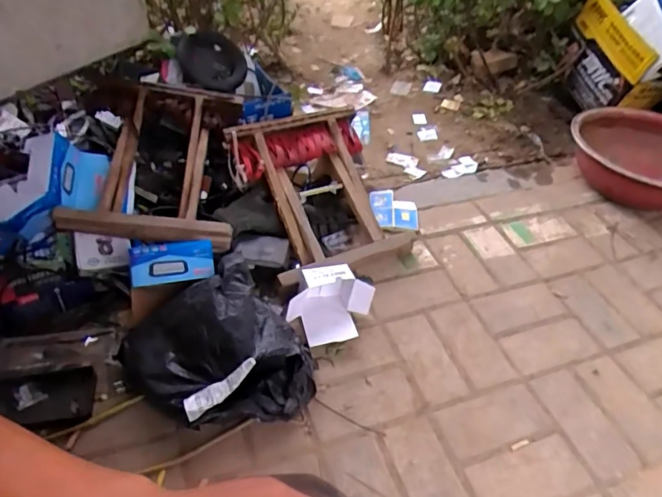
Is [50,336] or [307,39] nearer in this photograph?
[50,336]

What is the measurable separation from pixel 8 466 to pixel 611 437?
34.03 inches

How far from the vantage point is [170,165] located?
109.8cm

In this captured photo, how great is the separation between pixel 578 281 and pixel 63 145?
44.21 inches

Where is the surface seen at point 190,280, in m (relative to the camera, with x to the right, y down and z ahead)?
(-0.255, 0.058, 0.882)

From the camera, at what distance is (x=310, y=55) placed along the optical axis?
2131mm

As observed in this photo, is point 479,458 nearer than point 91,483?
No

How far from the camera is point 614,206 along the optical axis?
125.7 cm

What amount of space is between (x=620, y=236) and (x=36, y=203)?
1.275 meters

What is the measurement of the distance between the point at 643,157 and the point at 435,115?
0.653m

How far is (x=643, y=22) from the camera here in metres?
1.307

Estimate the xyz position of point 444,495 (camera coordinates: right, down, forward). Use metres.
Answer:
(0.171, 0.371, 0.732)

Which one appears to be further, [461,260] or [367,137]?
[367,137]

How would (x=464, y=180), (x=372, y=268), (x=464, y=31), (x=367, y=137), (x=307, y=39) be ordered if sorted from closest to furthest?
(x=372, y=268) → (x=464, y=180) → (x=367, y=137) → (x=464, y=31) → (x=307, y=39)

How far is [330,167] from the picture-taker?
1222 mm

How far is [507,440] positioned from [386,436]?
201 mm

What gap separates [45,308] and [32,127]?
43.8cm

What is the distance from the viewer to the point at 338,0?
2547 mm

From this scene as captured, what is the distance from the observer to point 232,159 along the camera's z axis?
1.145 metres

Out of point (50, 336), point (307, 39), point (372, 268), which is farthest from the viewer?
point (307, 39)

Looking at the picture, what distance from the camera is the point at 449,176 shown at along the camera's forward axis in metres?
1.381

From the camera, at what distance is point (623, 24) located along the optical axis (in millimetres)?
1352

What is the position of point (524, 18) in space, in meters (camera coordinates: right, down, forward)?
(0.766, -0.909, 1.918)
